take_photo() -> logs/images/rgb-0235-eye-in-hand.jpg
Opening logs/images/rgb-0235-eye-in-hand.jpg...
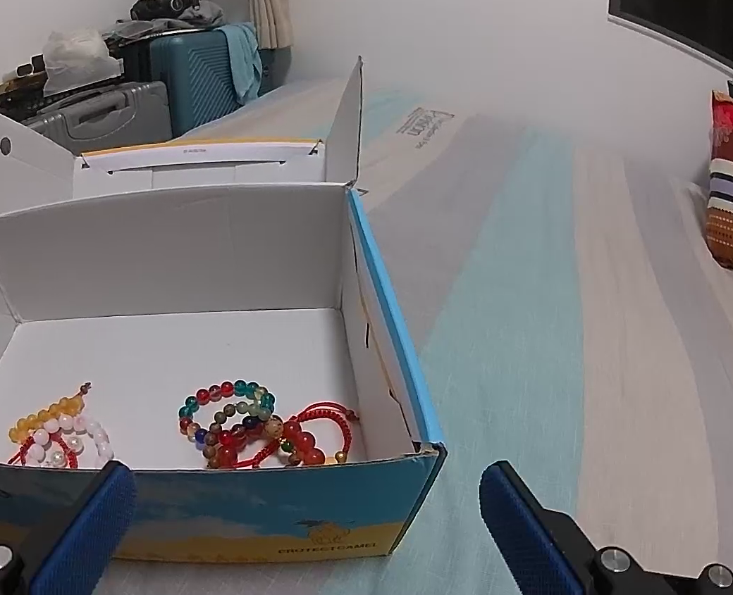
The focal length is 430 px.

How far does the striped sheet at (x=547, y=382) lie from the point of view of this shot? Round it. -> 13 inches
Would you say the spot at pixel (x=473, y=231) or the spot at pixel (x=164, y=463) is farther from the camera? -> the spot at pixel (x=473, y=231)
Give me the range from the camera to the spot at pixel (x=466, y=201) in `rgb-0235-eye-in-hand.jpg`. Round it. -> 27 inches
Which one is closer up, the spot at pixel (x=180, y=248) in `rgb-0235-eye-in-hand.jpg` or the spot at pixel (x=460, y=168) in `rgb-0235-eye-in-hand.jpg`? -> the spot at pixel (x=180, y=248) in `rgb-0235-eye-in-hand.jpg`
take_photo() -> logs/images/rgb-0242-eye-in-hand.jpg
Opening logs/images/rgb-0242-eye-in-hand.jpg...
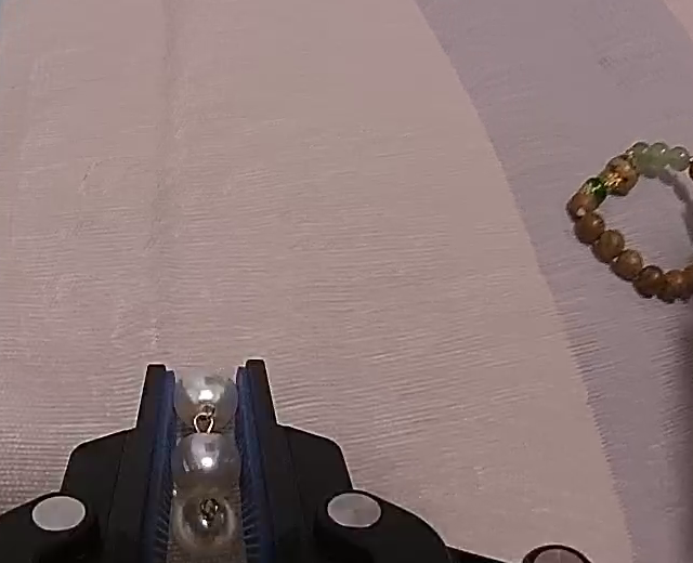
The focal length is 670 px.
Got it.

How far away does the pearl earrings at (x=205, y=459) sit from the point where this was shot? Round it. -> 5 inches
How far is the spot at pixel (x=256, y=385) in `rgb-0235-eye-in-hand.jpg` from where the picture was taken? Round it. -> 12 inches
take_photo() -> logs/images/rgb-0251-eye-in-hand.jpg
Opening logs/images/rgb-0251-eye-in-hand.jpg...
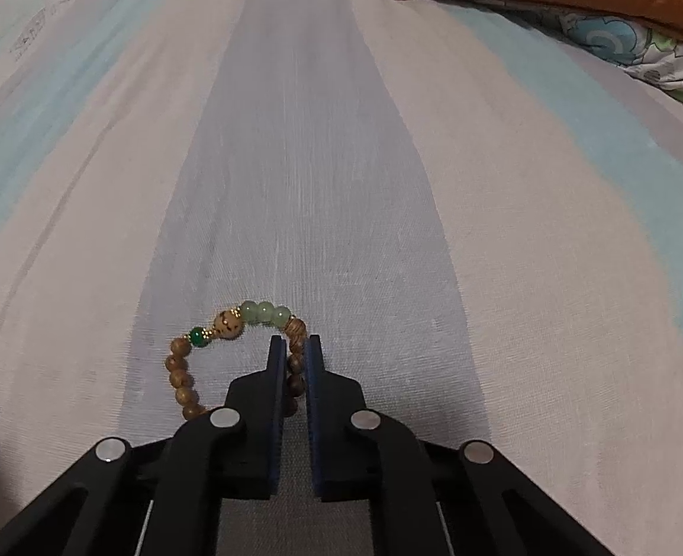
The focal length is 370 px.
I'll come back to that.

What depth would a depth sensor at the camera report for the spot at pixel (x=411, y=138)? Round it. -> 9 inches
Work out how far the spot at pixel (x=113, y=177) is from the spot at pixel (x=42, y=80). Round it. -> 13 inches
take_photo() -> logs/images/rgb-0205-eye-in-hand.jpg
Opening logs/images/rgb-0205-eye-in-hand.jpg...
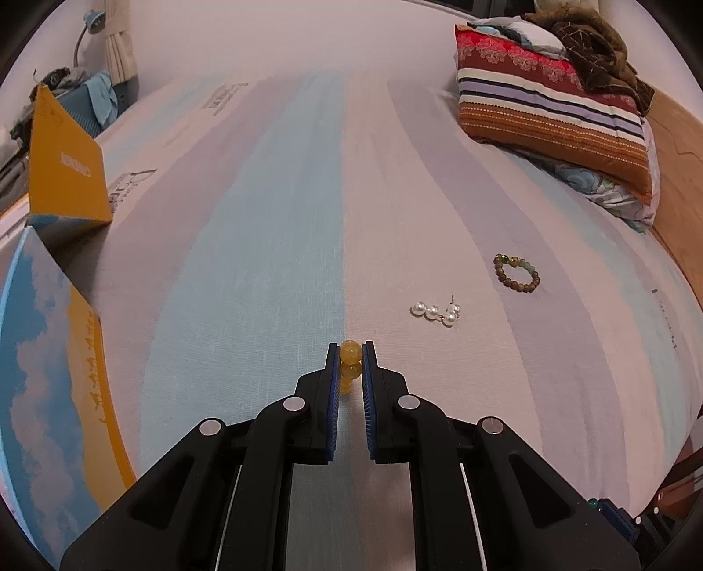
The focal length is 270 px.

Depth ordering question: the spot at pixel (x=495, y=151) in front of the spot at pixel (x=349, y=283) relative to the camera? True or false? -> false
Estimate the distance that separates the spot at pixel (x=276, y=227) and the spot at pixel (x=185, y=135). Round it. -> 18 inches
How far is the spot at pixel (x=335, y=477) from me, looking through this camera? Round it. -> 5 inches
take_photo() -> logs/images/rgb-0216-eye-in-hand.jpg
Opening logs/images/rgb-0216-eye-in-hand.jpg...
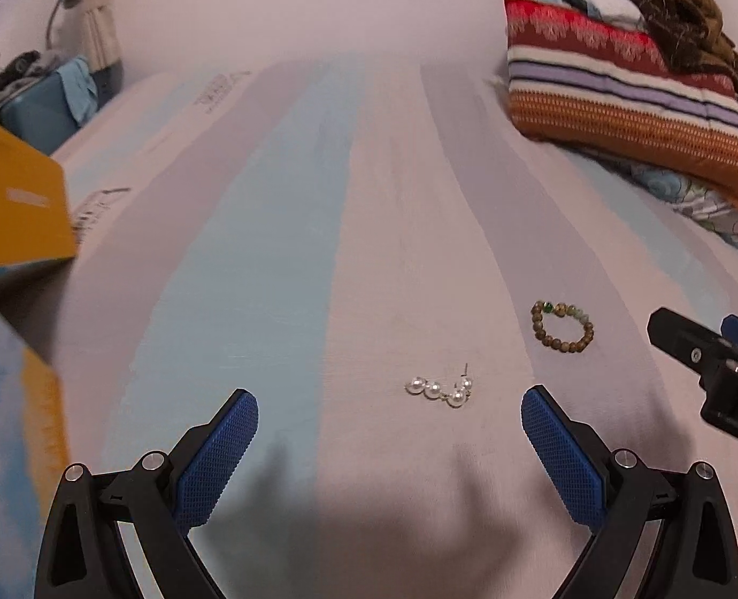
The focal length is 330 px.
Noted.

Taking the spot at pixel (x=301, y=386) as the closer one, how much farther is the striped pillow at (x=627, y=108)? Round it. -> 9 inches
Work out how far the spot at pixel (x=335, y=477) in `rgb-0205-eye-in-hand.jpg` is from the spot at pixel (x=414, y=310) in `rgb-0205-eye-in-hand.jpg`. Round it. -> 5 inches
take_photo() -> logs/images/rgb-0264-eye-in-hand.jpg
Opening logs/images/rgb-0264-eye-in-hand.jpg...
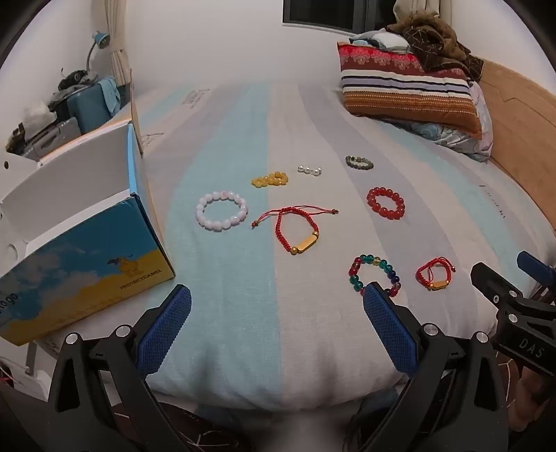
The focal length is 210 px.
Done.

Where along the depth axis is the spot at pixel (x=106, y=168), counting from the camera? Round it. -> 11 inches
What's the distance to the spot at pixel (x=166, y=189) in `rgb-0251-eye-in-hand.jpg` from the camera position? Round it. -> 8 inches
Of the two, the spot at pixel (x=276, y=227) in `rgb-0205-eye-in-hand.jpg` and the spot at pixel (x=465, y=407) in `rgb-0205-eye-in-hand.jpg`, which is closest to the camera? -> the spot at pixel (x=465, y=407) in `rgb-0205-eye-in-hand.jpg`
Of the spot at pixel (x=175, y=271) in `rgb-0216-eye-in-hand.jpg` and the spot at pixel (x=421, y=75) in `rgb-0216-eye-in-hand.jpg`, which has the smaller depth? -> the spot at pixel (x=175, y=271) in `rgb-0216-eye-in-hand.jpg`
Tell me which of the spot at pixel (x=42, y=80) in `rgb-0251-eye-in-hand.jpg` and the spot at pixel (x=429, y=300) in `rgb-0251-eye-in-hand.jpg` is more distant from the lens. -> the spot at pixel (x=42, y=80) in `rgb-0251-eye-in-hand.jpg`
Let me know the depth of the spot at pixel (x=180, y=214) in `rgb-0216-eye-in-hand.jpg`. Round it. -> 13 inches
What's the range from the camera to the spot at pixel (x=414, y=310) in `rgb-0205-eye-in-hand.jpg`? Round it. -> 8 inches
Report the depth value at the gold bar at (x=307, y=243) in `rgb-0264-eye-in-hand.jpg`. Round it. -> 10 inches
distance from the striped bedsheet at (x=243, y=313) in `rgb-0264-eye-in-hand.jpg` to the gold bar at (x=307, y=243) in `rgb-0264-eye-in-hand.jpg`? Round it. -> 4 inches
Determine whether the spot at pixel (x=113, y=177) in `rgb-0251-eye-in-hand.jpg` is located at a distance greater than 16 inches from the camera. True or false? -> false
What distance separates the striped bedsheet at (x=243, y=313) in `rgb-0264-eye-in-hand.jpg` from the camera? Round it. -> 8 inches
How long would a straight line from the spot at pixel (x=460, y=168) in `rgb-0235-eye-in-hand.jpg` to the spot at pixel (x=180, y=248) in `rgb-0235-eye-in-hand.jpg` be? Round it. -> 25 inches
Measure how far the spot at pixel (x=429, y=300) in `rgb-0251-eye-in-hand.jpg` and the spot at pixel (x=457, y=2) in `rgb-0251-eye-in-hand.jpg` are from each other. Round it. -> 21 inches
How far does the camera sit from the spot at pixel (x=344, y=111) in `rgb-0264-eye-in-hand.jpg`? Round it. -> 32 inches
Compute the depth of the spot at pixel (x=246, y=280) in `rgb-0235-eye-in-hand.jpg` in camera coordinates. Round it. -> 14 inches
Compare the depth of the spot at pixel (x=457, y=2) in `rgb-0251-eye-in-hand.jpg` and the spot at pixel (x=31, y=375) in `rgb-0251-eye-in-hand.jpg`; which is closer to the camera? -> the spot at pixel (x=31, y=375) in `rgb-0251-eye-in-hand.jpg`
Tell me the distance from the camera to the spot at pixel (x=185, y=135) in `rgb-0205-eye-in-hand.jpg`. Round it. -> 18 inches
